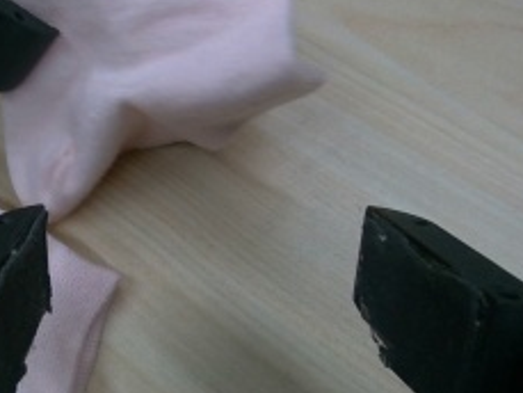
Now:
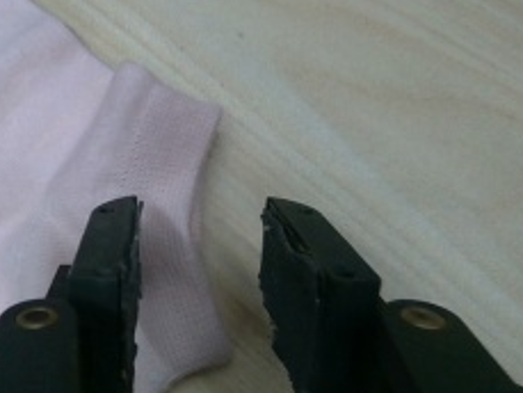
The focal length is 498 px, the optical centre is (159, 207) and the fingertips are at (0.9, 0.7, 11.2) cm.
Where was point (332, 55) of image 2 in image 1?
[375, 4]
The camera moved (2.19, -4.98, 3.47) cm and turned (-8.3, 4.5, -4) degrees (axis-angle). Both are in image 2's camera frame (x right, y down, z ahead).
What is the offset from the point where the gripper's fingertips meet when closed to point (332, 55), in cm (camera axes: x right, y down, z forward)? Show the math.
Same point in image 1: (375, 4)
Lens distortion: small
With the camera's turn undone = (375, 4) rotated by (8.3, -4.5, 4) degrees = (360, -62)
Shift in y = -62 − 55 = -117 px
Pixels from centre = -62 − 207 = -269 px
Depth = (focal length × move down − pixels from centre × move ahead) / shift = (498 × (-4.98) − (-269) × 3.47) / (-117) = (-2480.04 − (-933.43)) / (-117) = -1546.61 / (-117) = 13.2 cm
Right of the camera = (x − centre x) × depth / focal length = (332 − 159) × 13.2 / 498 = 4.6 cm
Down from the camera = (y − centre y) × depth / focal length = (55 − 207) × 13.2 / 498 = -4.0 cm
From the fingertips = (right, down, depth) − fingertips = (4.6, -4.0, 13.2) − (0.9, 0.7, 11.2) = (3.7, -4.7, 2.0) cm
Would closing now pinch that exact spot? no
